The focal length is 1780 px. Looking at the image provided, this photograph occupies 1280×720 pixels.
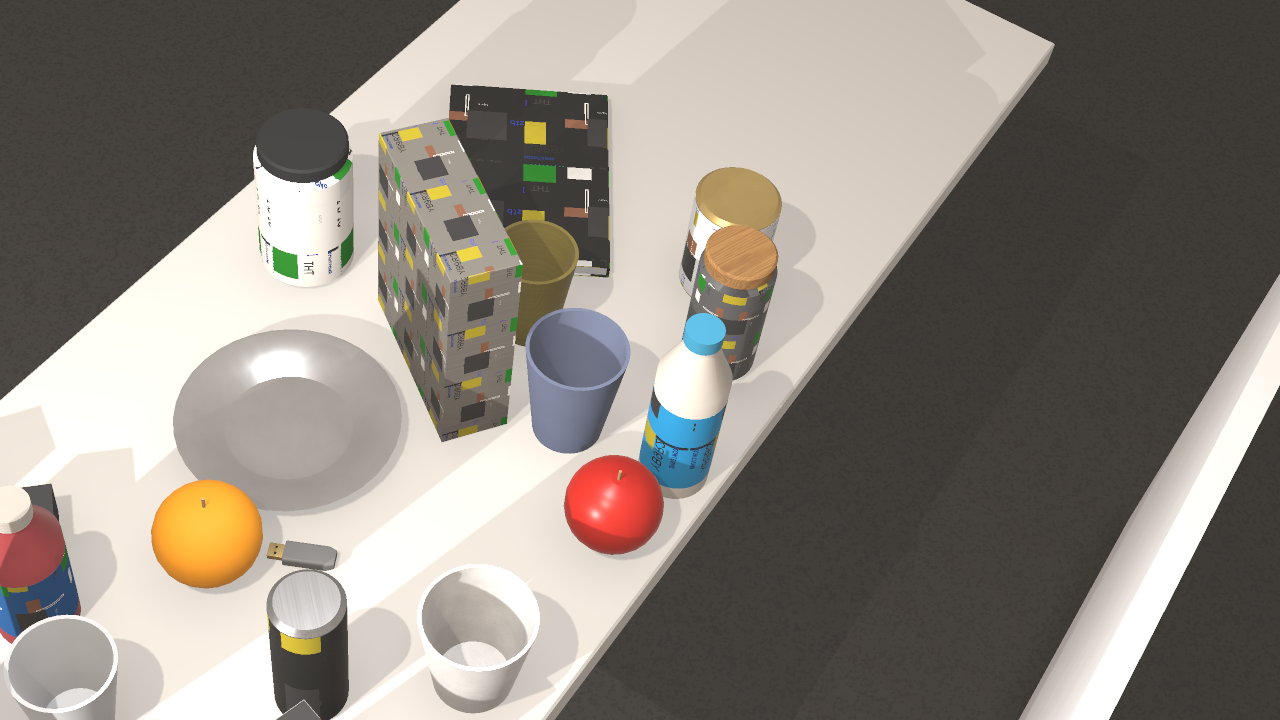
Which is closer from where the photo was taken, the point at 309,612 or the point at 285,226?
the point at 309,612

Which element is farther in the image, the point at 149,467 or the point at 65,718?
the point at 149,467

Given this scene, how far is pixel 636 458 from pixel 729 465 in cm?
7.7

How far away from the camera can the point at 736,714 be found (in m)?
2.026

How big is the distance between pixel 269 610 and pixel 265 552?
18.3cm

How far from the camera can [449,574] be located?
4.143 feet

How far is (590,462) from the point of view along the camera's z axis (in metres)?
1.372

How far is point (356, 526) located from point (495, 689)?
198 mm

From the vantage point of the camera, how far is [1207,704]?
2107 mm

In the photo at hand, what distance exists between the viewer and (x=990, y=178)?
8.571 feet

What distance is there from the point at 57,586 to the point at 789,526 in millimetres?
1119

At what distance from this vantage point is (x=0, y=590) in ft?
4.010

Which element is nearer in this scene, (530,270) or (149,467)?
(149,467)

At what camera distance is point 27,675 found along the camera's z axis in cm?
121.9

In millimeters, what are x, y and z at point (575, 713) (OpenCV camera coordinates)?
(-73, 398, 2002)

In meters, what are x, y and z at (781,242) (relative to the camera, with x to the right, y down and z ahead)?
(0.129, -0.107, 1.619)

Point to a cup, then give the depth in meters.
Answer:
(64, 670), 1.249 meters

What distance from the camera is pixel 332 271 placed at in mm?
1512
